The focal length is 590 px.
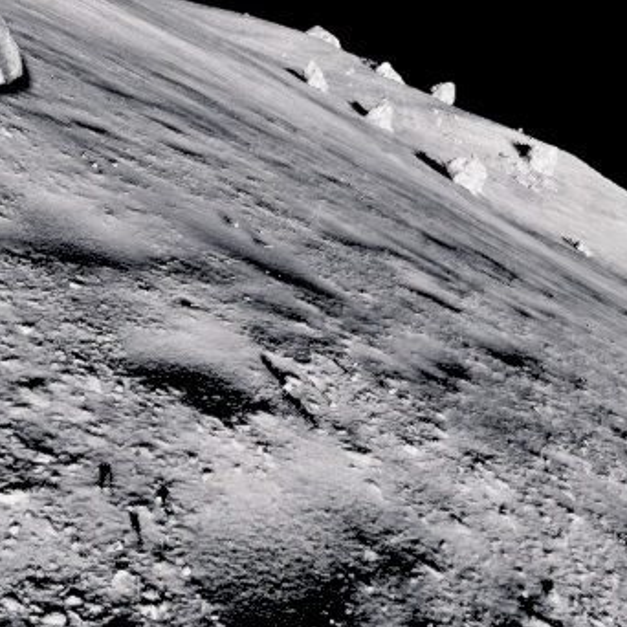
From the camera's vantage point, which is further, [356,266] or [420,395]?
[356,266]

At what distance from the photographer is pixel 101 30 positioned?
14.3m

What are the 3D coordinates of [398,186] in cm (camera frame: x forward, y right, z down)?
(1573, 215, -339)

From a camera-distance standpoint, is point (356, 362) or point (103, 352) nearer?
point (103, 352)

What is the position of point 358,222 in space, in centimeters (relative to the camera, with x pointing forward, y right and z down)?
(791, 56, -123)

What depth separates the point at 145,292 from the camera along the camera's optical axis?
3.09 meters

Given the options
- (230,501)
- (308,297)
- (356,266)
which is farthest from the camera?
(356,266)

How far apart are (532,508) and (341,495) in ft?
3.74

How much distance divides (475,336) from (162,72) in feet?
31.4

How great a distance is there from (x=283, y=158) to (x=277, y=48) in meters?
74.7

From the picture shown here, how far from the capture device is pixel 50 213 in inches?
133

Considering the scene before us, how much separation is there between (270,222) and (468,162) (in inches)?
1492

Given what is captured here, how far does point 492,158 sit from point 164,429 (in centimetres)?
6505

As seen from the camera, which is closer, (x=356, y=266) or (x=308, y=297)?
(x=308, y=297)

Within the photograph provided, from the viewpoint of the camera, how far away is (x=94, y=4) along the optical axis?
18.9 m

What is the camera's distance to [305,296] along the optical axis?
165 inches

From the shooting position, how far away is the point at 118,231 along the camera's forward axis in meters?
3.59

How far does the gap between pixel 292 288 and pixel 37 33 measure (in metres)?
7.77

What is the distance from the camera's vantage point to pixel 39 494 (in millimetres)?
1712

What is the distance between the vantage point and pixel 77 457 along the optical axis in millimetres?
1906

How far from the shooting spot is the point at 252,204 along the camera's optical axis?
19.8ft

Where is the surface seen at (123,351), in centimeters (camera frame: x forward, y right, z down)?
(254, -85, 16)

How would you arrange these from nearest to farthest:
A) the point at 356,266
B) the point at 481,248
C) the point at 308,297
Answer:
the point at 308,297 → the point at 356,266 → the point at 481,248
